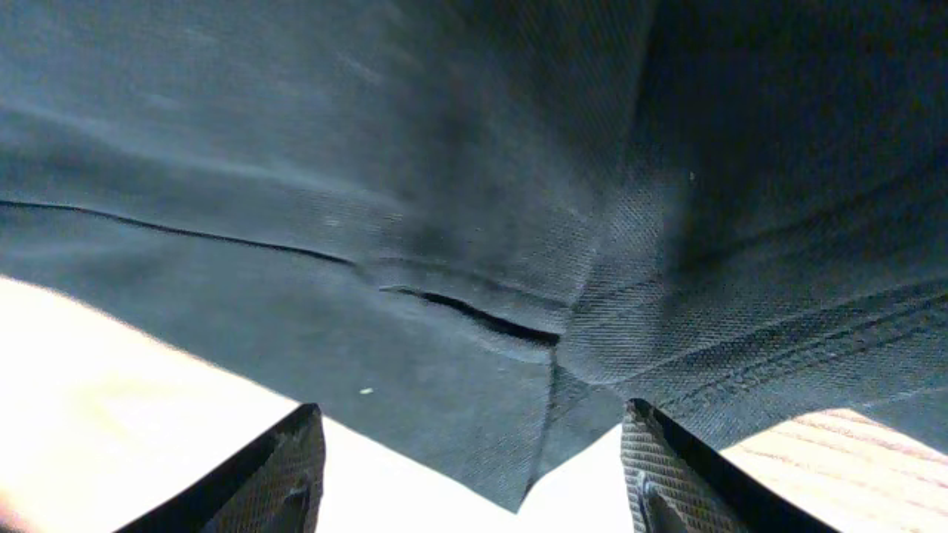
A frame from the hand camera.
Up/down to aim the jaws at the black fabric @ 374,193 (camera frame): up
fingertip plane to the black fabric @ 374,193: 4.7 cm
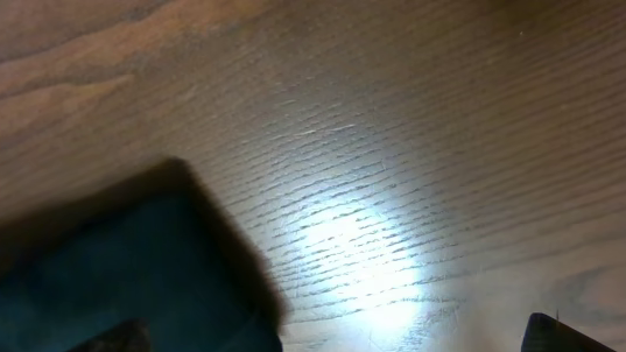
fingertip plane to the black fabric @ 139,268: 10.9 cm
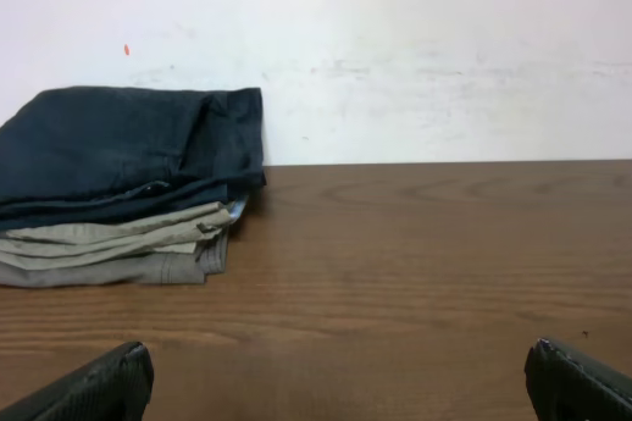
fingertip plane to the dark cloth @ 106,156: 32.6 cm
